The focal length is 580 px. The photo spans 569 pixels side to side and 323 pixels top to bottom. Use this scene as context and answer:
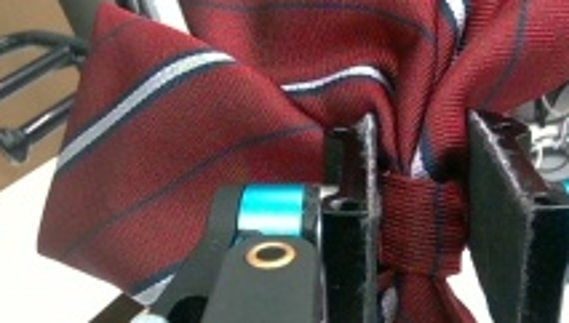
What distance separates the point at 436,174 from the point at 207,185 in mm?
48

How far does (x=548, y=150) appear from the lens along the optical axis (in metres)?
1.362

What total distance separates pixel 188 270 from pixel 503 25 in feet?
0.239

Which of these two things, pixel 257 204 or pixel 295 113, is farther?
pixel 295 113

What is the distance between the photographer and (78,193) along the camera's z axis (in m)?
0.139

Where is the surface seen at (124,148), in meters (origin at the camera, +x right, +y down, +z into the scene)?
(-0.034, -0.003, 0.129)

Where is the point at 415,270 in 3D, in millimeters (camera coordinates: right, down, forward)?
(23, 19, 99)

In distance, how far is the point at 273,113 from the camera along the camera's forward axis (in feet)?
0.376

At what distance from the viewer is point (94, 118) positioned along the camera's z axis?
0.440 feet

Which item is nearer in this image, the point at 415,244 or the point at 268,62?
the point at 415,244

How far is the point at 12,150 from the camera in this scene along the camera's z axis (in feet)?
0.599

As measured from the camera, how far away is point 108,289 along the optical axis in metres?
0.407

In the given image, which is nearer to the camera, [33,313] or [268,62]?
[268,62]

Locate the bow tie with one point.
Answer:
(356,49)

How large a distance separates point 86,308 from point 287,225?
1.149ft

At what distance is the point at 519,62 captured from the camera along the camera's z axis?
10.6 cm

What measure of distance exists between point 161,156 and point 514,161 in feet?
0.239

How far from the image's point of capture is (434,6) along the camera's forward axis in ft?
0.356
